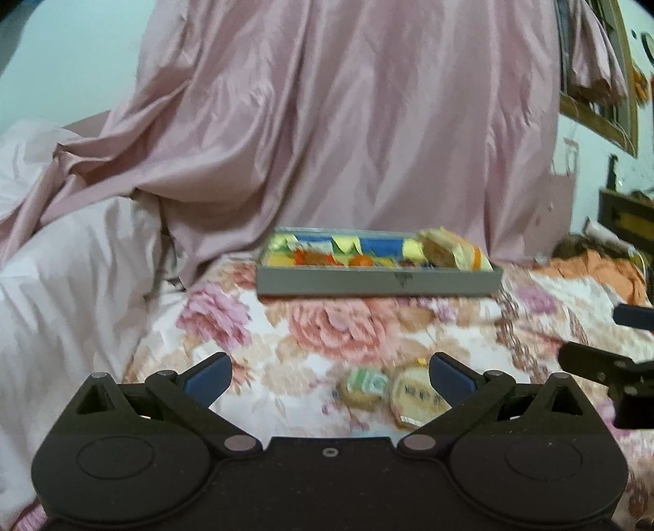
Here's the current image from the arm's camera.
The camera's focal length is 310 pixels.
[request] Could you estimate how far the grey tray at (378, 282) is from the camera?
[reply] About 37.6 centimeters.
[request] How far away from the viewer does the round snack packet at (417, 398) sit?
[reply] About 28.4 centimeters.
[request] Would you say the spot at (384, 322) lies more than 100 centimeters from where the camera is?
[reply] No.
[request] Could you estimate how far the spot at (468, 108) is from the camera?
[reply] About 58.9 centimeters.
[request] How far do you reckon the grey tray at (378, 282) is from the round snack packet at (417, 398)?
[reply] About 15.1 centimeters.
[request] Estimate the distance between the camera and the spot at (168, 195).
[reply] About 37.2 centimeters.
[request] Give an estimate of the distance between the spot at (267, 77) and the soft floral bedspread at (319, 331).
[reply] About 49.5 centimeters.
